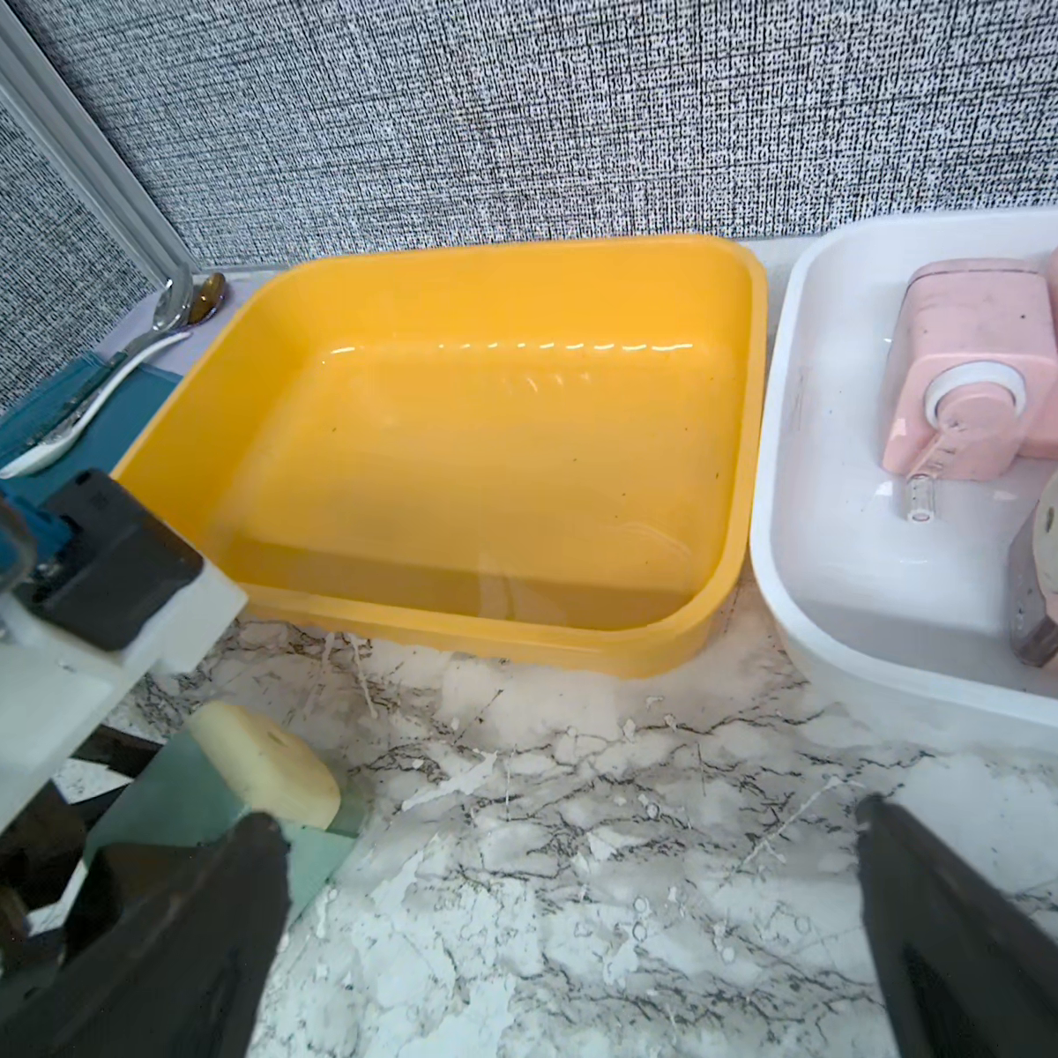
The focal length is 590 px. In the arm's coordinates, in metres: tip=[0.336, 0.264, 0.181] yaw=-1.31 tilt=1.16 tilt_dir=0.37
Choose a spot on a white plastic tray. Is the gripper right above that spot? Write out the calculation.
White plastic tray: at (882, 589)
Going straight down, the gripper lands at: (676, 955)
Gap right in the image ≈ 0.112 m
Gap up in the image ≈ 0.132 m
Image right, in the arm's axes = (cos(yaw), sin(yaw)) = (cos(-1.31), sin(-1.31)) = (0.258, -0.966)
Image up, in the arm's axes = (-sin(yaw), cos(yaw)) = (0.966, 0.258)
Move = gap right * image right + gap up * image up = 0.112 * (0.258, -0.966) + 0.132 * (0.966, 0.258) = (0.156, -0.074) m
New position = tip + move = (0.336, 0.264) + (0.156, -0.074) = (0.492, 0.190) m
Distance to move = sqrt(0.156^2 + (-0.074)^2) = 0.173 m
Lined up (within 0.02 m)? 0.173 >= 0.02, so no
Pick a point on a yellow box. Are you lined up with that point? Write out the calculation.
Yellow box: at (452, 446)
Going straight down, the gripper lands at: (676, 955)
Gap right in the image ≈ -0.124 m
Gap up in the image ≈ 0.269 m
Image right, in the arm's axes = (cos(yaw), sin(yaw)) = (cos(-1.31), sin(-1.31)) = (0.258, -0.966)
Image up, in the arm's axes = (-sin(yaw), cos(yaw)) = (0.966, 0.258)
Move = gap right * image right + gap up * image up = -0.124 * (0.258, -0.966) + 0.269 * (0.966, 0.258) = (0.228, 0.189) m
New position = tip + move = (0.336, 0.264) + (0.228, 0.189) = (0.564, 0.453) m
Distance to move = sqrt(0.228^2 + 0.189^2) = 0.296 m
Lined up (within 0.02 m)? 0.296 >= 0.02, so no
